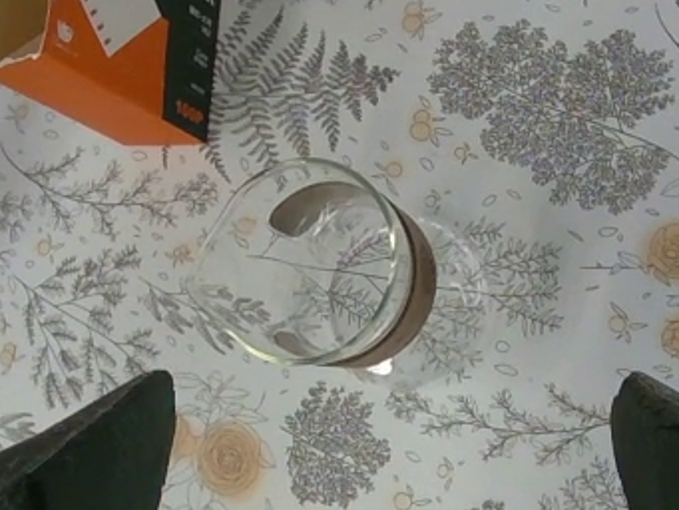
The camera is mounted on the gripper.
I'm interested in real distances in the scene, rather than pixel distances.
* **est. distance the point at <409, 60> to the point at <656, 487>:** 0.328 m.
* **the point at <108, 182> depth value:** 0.474 m.
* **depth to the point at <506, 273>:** 0.379 m.
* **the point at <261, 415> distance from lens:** 0.414 m.
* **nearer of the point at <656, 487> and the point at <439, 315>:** The point at <656, 487>.
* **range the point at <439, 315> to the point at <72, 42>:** 0.208 m.
